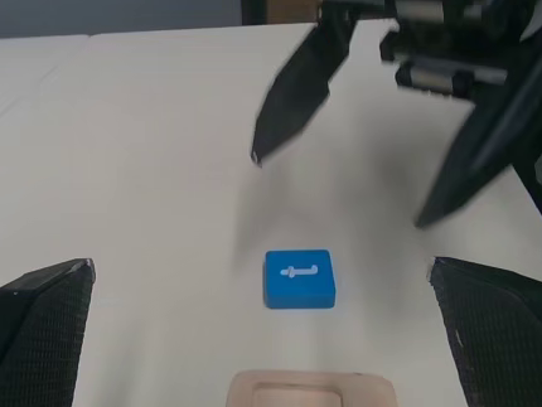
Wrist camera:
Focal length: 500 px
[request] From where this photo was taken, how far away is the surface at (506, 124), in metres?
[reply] 0.165 m
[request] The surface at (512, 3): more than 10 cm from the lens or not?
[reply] yes
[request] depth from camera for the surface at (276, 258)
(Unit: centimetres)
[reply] 25.4 cm
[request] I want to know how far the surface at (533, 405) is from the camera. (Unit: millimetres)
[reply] 74 mm
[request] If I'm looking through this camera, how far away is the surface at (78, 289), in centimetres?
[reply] 9.1 cm
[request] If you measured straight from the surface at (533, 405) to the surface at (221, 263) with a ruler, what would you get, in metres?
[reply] 0.205 m
